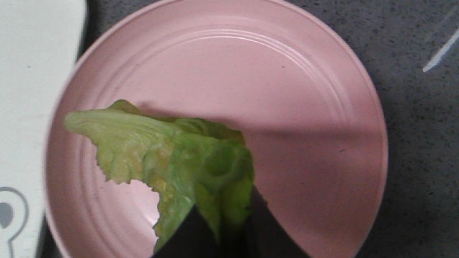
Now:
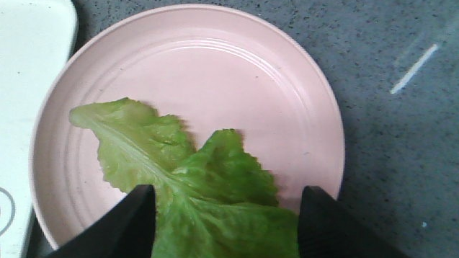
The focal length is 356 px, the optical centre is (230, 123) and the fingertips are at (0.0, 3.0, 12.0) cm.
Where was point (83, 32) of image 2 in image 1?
[94, 21]
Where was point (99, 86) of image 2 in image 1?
[114, 83]
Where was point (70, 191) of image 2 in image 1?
[86, 198]
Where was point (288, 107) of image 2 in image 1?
[320, 99]
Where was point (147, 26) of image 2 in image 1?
[162, 16]
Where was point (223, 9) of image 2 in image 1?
out of view
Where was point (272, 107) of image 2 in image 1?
[300, 99]
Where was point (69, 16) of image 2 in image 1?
[79, 4]
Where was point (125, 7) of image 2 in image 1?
out of view
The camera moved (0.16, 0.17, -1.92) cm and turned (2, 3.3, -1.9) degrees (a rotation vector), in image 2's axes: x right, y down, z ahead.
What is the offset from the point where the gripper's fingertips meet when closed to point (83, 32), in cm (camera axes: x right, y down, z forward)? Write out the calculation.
Same point in image 1: (94, 21)
Lens distortion: small
With the camera's turn undone = (94, 21) rotated by (-2, -3.3, 1.9) degrees = (75, 27)
Shift in x = 75 - 83 = -8 px, too small to triangulate
Depth by eye ≈ 27.9 cm
Right of the camera ≈ -11.4 cm
Down from the camera ≈ -7.0 cm
Offset = (right, down, depth) - fingertips = (-11.4, -7.0, 27.9) - (0.0, 3.0, 12.0) = (-11.4, -10.0, 15.9) cm
Would the fingertips close on that exact spot? no
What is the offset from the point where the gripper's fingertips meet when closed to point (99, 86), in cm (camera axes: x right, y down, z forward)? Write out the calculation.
Same point in image 1: (114, 83)
Lens distortion: small
With the camera's turn undone = (114, 83) rotated by (-2, -3.3, 1.9) degrees = (93, 91)
Shift in x = 93 - 99 = -6 px, too small to triangulate
Depth by eye ≈ 25.6 cm
Right of the camera = (x - centre x) * depth / focal length = (99 - 230) * 25.6 / 356 = -9.4 cm
Down from the camera = (y - centre y) * depth / focal length = (86 - 123) * 25.6 / 356 = -2.7 cm
Offset = (right, down, depth) - fingertips = (-9.4, -2.7, 25.6) - (0.0, 3.0, 12.0) = (-9.4, -5.7, 13.6) cm
Would the fingertips close on that exact spot? no
